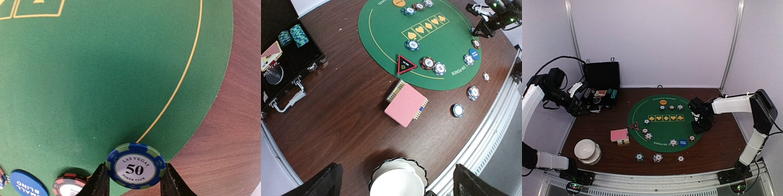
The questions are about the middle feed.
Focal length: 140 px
- What's the as-the-crow-flies distance from the red-black triangle marker at 406,65 to the pink-backed deck at 406,104? Answer in inches.
- 4.6 in
- To pick up the pink-backed deck at 406,104, how wide is it across? Answer in inches.
- 2.5 in
- Range to the pink-backed deck at 406,104? Answer in inches.
- 12.7 in
- How long would the pink-backed deck at 406,104 be if I held it up to a ruler? Answer in inches.
- 3.5 in
